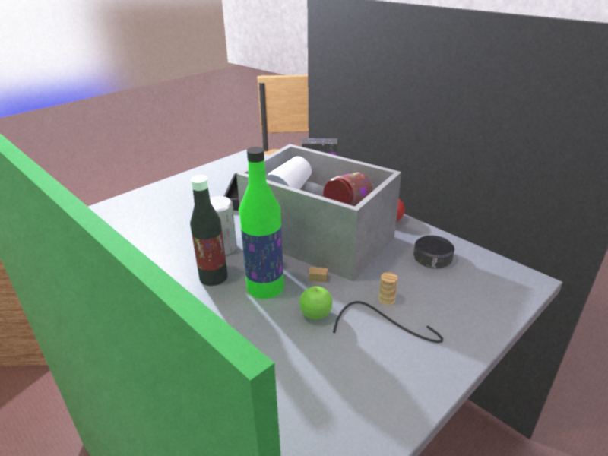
> Now determine: the point at 17,311 or the can seen at 433,251, which is farther from the camera?
point at 17,311
> Now determine: the bottle seen at 207,235 or the point at 233,239, which is farther from the camera?
point at 233,239
> Now determine: the point at 200,194 or the point at 291,239, which is farther from the camera?
point at 291,239
> I want to know how far the point at 428,265 is from the camera. I need it in centimeters.
100.2
> Camera distance of the point at 445,242 (centimeters)?
102.8
